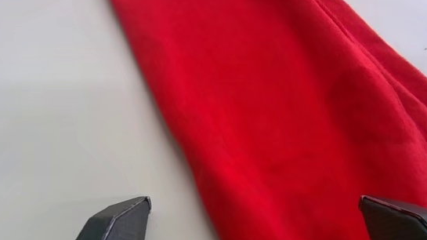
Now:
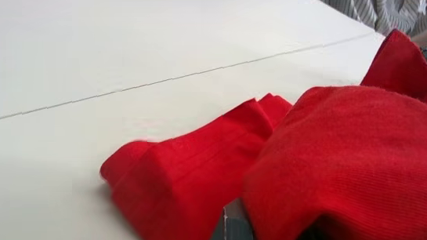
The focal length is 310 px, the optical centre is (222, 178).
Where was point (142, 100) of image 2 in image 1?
out of view
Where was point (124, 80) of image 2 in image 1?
out of view
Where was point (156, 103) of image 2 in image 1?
out of view
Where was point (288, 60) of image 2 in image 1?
out of view
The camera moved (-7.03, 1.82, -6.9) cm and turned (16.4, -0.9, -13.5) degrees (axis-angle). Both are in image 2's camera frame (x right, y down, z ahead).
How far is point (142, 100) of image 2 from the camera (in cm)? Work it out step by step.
Match in image 1: out of view, so can't triangulate
Estimated depth ≈ 18.5 cm
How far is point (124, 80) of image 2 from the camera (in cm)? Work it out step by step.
Match in image 1: out of view, so can't triangulate
Estimated depth ≈ 19.2 cm
